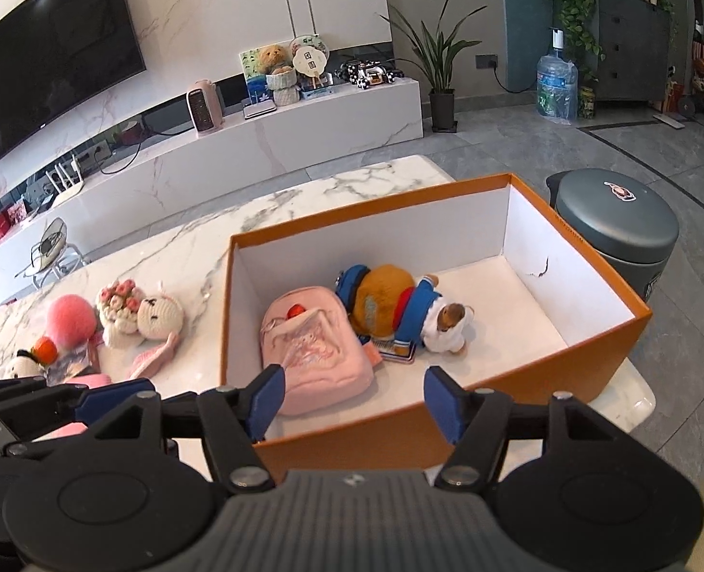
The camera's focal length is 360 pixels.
What's the depth of pixel column 435, row 32 in this frame in feet? Return JSON.
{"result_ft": 5.1}
Tell me how far into the scene pixel column 85, row 194 sits, measured from the camera. [feet] Return JSON.
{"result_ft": 4.2}
Which of pixel column 200, row 278 and pixel column 177, row 69 is at the front, depth-wise? Return JSON.
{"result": "pixel column 200, row 278"}
Of pixel column 118, row 142 and pixel column 394, row 368, which one is farther from the camera? Return JSON.
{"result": "pixel column 118, row 142"}
